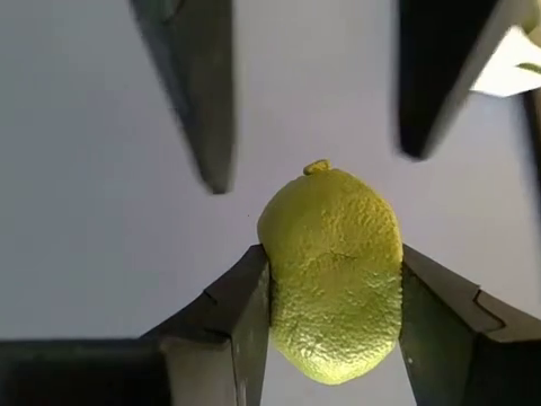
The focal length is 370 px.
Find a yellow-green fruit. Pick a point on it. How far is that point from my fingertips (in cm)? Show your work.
Where the fingertips would meet: at (318, 266), depth ≈ 10.9 cm
Yellow-green fruit: at (328, 235), depth ≈ 9.7 cm
Ahead = object depth - fingertip depth = 9.7 - 10.9 = -1.2 cm
Right of the fingertips ≈ 0.1 cm
Down from the fingertips ≈ -1.0 cm
Total distance = √(ahead² + right² + down²) = √((-1.2)² + 0.1² + (-1.0)²) = 1.6 cm
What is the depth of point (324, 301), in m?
0.095
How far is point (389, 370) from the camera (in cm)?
26.5
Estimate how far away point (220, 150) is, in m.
0.085
